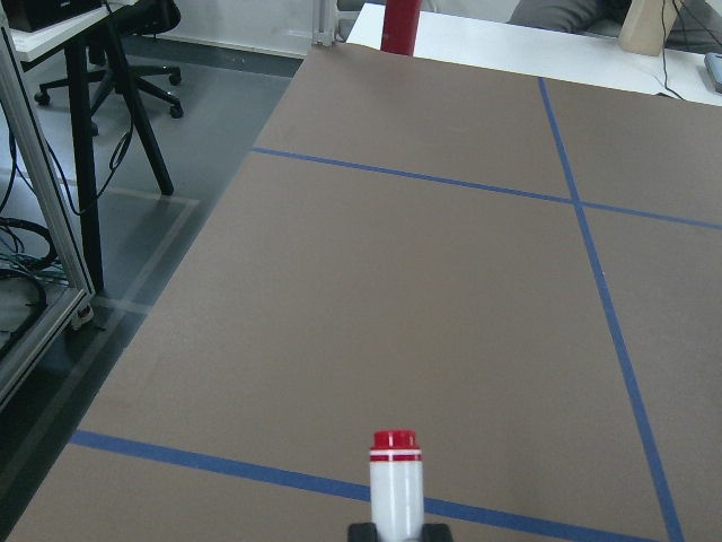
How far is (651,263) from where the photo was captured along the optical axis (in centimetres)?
55.3

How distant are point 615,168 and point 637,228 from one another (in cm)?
13.1

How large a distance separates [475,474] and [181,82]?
8.944 feet

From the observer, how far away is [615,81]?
1.229 meters

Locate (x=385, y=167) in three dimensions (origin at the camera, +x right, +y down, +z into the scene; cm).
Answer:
(2.9, -12.8, 63.8)

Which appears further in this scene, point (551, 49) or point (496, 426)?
point (551, 49)

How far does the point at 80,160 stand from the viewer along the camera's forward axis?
142.2 cm

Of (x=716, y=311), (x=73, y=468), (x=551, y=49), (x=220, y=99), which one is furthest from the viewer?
(x=220, y=99)

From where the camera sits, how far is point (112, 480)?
33.1cm

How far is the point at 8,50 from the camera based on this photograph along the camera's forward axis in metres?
1.014

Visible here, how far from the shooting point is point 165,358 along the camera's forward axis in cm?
40.2

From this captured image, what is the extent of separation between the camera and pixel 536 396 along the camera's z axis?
0.412 meters

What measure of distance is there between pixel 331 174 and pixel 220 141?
181.2 cm

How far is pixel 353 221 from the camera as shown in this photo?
55.2 cm

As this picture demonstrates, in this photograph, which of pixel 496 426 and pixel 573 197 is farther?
pixel 573 197

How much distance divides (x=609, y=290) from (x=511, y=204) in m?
0.150

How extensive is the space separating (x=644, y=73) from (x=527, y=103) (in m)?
0.680

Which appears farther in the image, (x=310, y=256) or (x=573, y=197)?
(x=573, y=197)

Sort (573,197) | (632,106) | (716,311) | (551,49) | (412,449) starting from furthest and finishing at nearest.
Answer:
1. (551,49)
2. (632,106)
3. (573,197)
4. (716,311)
5. (412,449)

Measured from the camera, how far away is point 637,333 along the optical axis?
0.475 m

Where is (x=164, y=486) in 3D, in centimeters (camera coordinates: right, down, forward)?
(-12.5, 13.5, 33.2)

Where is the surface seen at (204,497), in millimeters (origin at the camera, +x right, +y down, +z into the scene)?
(-98, 141, 329)

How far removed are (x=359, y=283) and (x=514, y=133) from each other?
1.287ft
